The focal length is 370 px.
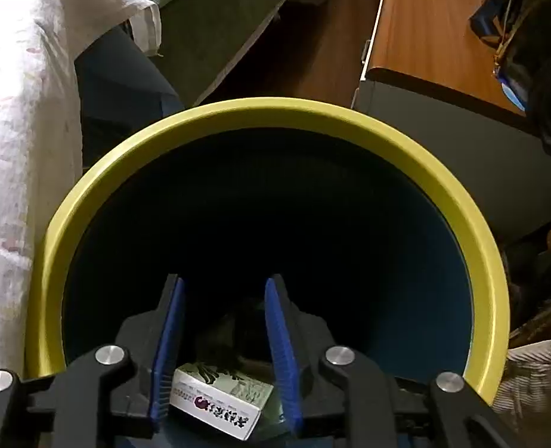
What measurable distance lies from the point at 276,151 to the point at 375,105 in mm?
330

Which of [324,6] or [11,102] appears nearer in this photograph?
[11,102]

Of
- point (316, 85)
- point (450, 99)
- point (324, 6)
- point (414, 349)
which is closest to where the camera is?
point (414, 349)

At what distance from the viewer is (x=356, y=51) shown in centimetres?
154.1

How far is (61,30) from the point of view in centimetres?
23.4

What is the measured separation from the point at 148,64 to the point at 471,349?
421mm

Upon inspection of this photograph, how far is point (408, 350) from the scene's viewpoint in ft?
0.701

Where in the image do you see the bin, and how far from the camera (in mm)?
(486, 235), 171 mm

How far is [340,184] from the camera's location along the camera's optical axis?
23.7cm

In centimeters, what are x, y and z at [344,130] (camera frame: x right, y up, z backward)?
(4.3, 5.6, -21.6)

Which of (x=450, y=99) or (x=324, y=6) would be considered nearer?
(x=450, y=99)

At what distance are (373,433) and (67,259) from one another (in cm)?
16.7

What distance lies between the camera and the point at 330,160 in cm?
23.0

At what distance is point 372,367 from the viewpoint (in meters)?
0.078

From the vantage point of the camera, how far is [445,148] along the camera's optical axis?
50.8 cm

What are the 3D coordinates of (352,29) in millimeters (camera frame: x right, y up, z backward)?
(422, 970, -1649)

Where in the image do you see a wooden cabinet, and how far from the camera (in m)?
[423,8], 0.580 m

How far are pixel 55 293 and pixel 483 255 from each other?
0.214 m

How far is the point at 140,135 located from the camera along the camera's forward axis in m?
0.201
